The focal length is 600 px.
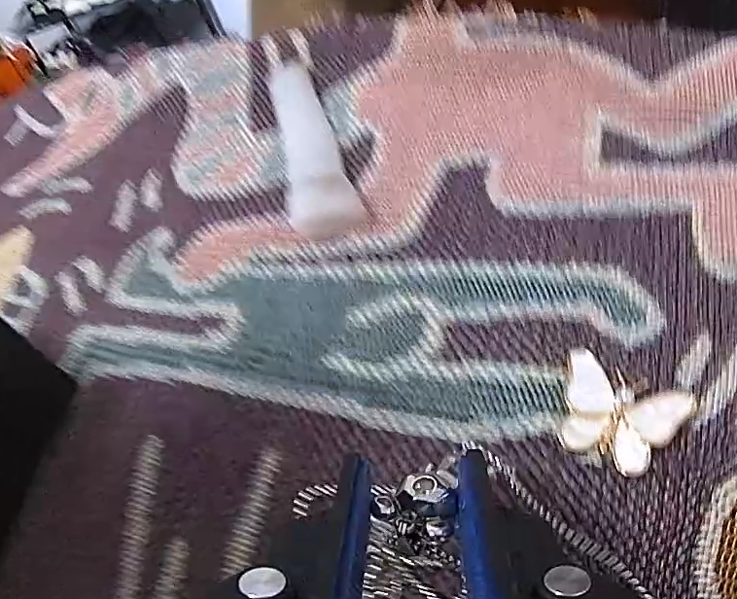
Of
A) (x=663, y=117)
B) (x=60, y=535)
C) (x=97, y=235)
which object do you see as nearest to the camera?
(x=60, y=535)

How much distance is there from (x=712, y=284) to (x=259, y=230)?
180mm

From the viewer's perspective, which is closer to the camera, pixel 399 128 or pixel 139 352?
pixel 139 352

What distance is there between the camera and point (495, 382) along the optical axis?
0.182 metres

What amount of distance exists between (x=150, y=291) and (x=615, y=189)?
0.648 feet

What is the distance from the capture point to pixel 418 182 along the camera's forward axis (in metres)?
0.243

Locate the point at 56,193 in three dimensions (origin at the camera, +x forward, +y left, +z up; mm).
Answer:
(325, 190, 65)

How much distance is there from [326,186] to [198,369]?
0.291ft

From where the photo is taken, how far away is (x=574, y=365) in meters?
0.177

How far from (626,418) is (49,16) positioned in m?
2.018

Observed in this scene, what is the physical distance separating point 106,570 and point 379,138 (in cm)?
21.0

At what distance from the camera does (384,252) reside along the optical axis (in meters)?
0.226

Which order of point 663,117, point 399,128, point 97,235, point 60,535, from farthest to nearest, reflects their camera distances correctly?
point 97,235 → point 399,128 → point 663,117 → point 60,535

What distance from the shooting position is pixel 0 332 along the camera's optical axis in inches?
7.36

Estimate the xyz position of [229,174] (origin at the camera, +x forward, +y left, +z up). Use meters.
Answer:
(0.282, 0.068, 0.061)

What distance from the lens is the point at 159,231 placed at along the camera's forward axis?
0.890 ft

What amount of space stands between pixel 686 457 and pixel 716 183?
11.5cm

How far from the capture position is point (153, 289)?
0.818 feet

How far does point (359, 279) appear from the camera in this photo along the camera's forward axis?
221 mm

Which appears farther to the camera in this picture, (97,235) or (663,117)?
(97,235)

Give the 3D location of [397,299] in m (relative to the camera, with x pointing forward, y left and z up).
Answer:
(0.211, -0.010, 0.000)

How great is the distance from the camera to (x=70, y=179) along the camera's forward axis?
330mm

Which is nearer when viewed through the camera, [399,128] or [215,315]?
[215,315]
